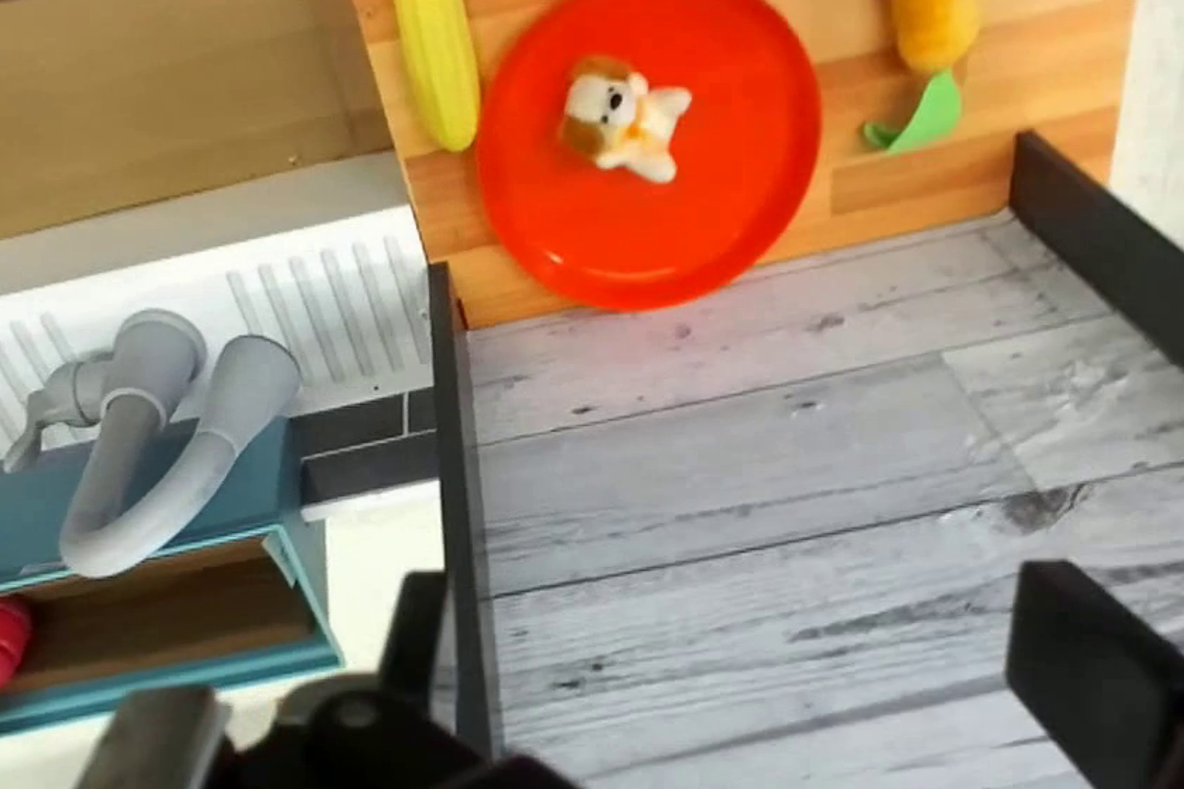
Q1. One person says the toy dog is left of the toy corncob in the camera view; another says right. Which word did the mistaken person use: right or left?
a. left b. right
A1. a

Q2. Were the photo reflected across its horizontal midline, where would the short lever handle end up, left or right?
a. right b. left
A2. b

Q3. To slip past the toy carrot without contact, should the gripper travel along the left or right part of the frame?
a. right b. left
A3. b

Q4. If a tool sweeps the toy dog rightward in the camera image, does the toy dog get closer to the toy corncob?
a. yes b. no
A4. b

